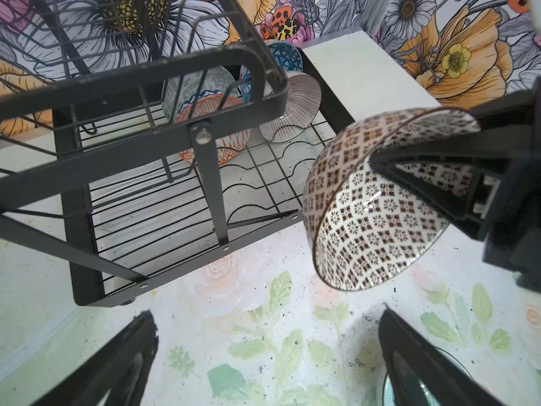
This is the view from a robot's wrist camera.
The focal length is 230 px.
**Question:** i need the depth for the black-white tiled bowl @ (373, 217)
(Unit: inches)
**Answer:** 7.2 in

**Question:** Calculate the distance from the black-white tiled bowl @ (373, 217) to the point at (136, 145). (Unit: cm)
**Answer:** 16.8 cm

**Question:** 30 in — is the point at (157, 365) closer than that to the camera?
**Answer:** Yep

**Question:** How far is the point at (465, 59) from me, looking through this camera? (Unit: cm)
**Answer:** 49.2 cm

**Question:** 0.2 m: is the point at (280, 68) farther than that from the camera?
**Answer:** Nope

